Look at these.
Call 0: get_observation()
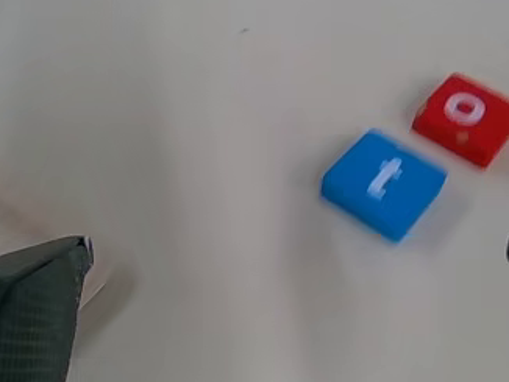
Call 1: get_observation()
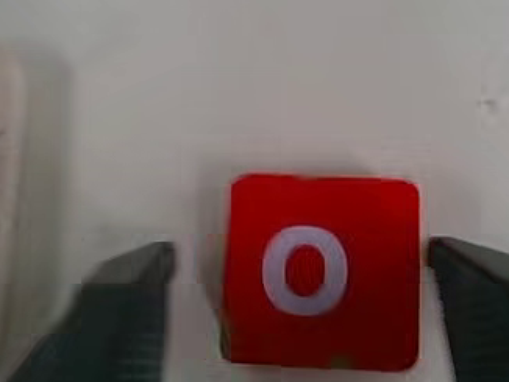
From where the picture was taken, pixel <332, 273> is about 4.0 inches away.
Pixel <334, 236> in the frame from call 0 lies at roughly 8.4 inches from the camera.
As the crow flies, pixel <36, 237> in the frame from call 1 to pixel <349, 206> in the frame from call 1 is 2.2 inches.
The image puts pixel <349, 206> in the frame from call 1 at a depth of 4.0 inches.
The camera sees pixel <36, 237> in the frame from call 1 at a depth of 4.3 inches.
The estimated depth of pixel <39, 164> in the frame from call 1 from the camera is 4.4 inches.
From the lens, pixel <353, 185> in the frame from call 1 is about 4.0 inches away.
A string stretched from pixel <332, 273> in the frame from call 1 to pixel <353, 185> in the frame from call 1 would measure 0.6 inches.
